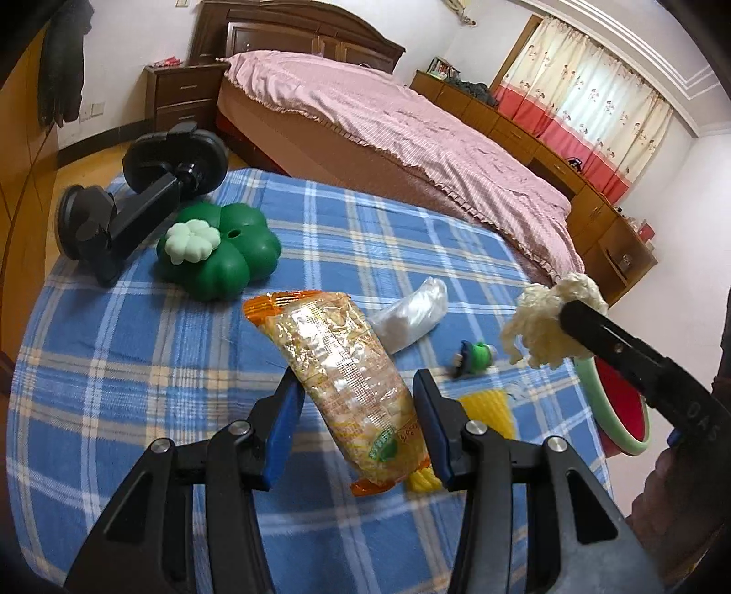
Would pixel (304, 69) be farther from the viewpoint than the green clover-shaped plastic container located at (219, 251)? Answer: Yep
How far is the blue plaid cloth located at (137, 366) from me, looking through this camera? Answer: 128mm
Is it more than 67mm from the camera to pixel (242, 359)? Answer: Yep
